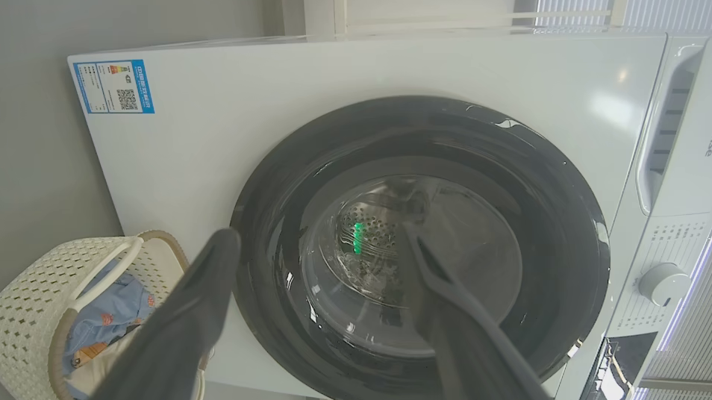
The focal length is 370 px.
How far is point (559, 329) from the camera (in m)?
0.459
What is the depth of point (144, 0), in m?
0.634
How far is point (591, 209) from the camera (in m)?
0.400
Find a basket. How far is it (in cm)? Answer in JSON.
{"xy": [27, 319], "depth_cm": 36.4}
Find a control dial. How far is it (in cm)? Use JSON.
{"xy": [664, 283], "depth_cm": 44.3}
